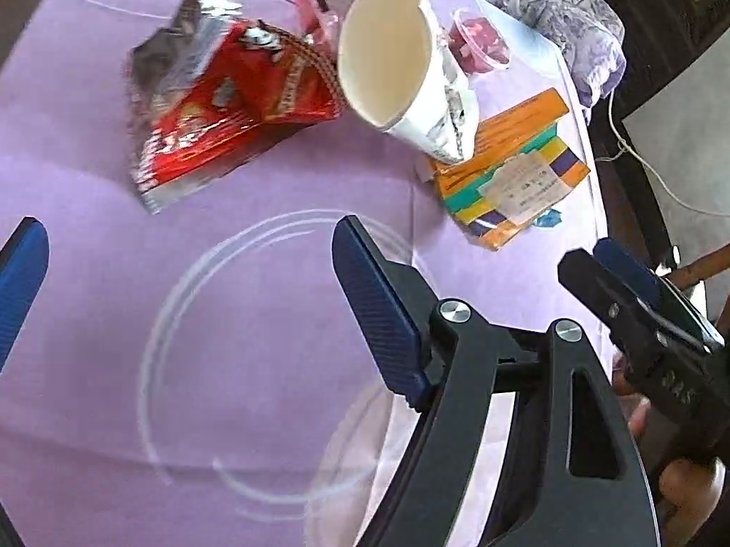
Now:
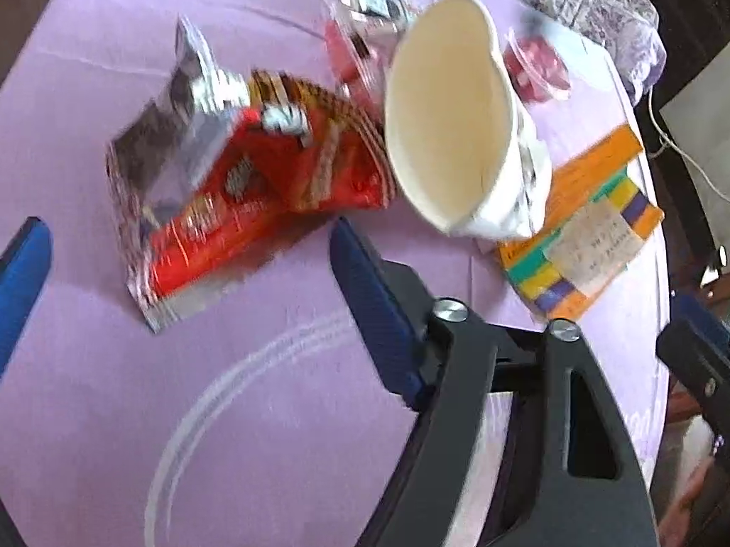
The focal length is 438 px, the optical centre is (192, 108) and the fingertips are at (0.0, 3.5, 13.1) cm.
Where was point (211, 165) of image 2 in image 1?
[201, 81]
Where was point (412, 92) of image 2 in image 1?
[361, 38]
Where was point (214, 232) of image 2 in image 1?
[203, 135]
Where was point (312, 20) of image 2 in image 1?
out of view
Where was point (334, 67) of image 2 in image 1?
[302, 22]
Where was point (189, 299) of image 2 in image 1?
[181, 185]
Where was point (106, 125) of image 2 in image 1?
[118, 52]
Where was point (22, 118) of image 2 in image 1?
[49, 44]
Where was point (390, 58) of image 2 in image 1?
[345, 13]
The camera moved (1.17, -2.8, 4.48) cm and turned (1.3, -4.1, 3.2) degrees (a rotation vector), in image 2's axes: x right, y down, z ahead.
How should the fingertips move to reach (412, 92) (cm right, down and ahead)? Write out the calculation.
Match in image 1: (361, 38)
Lens distortion: too large to triangulate
Depth by eye ≈ 13.9 cm
Right of the camera ≈ 7.7 cm
Down from the camera ≈ -0.6 cm
Offset = (right, down, depth) − fingertips = (7.7, -0.6, 13.9) − (0.0, 3.5, 13.1) = (7.7, -4.1, 0.8) cm
Between the fingers? no
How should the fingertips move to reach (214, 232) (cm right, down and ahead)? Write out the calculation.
Match in image 1: (203, 135)
Lens distortion: small
Corrected for the turn = (203, 135) rotated by (-1.3, 4.1, -3.2) degrees = (236, 144)
Shift in y = 144 − 232 = -88 px
Pixels from centre = 144 − 108 = 36 px
Depth = (focal length × move down − pixels from centre × move ahead) / shift = (438 × (-2.8) − 36 × 4.48) / (-88) = (-1226.4 − 161.28) / (-88) = -1387.68 / (-88) = 15.8 cm
Right of the camera = (x − centre x) × depth / focal length = (214 − 192) × 15.8 / 438 = 0.8 cm
Down from the camera = (y − centre y) × depth / focal length = (232 − 108) × 15.8 / 438 = 4.5 cm
Offset = (right, down, depth) − fingertips = (0.8, 4.5, 15.8) − (0.0, 3.5, 13.1) = (0.8, 1.0, 2.7) cm
Between the fingers? no
